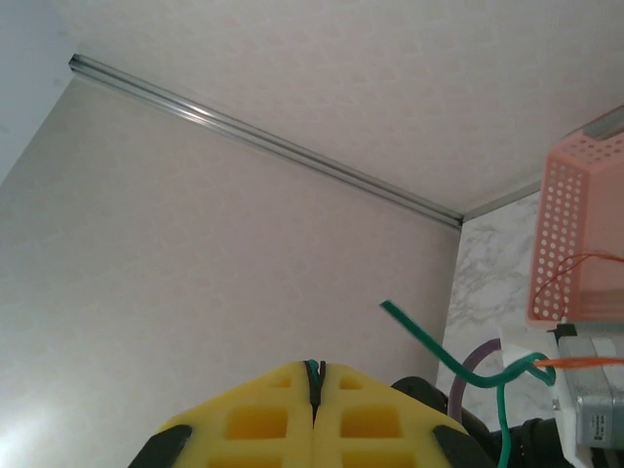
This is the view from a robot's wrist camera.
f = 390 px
In this photo, of the point at x=469, y=222 and the point at x=419, y=118, the more distant one is the point at x=469, y=222.
The range from the camera to the point at x=347, y=342 is 33.0 in.
Comparing the point at x=38, y=394 with the point at x=590, y=75, the object at greater depth is the point at x=38, y=394.
Going straight from the point at x=590, y=75 to the point at x=347, y=342 covers 24.7 in.
Going straight from the point at x=419, y=118 to the point at x=404, y=203 covers 11.8 in.
The image puts the point at x=404, y=203 at a depth of 37.3 in.
The distance separating the point at x=38, y=394 and the point at x=386, y=256 is roughly 28.8 in.
